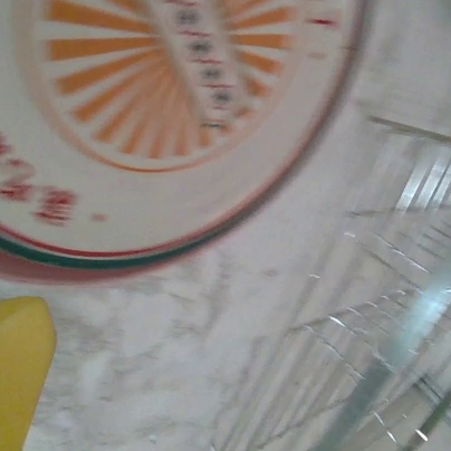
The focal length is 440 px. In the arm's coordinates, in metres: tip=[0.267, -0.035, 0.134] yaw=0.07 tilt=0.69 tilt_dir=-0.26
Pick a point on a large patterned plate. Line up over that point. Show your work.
Large patterned plate: pixel (125, 79)
Where the gripper would land: (95, 116)
Offset right in the image ≈ 0.015 m
Offset up in the image ≈ 0.008 m
Image right, in the arm's axes = (cos(yaw), sin(yaw)) = (cos(0.07), sin(0.07)) = (0.998, 0.070)
Image up, in the arm's axes = (-sin(yaw), cos(yaw)) = (-0.070, 0.998)
Move = offset right * image right + offset up * image up = 0.015 * (0.998, 0.070) + 0.008 * (-0.070, 0.998) = (0.014, 0.009) m
Goal = tip + move = (0.267, -0.035) + (0.014, 0.009) = (0.281, -0.026) m
Distance to move = sqrt(0.014^2 + 0.009^2) = 0.017 m
Lined up before the move (within 0.02 m)? 0.017 < 0.02, so yes
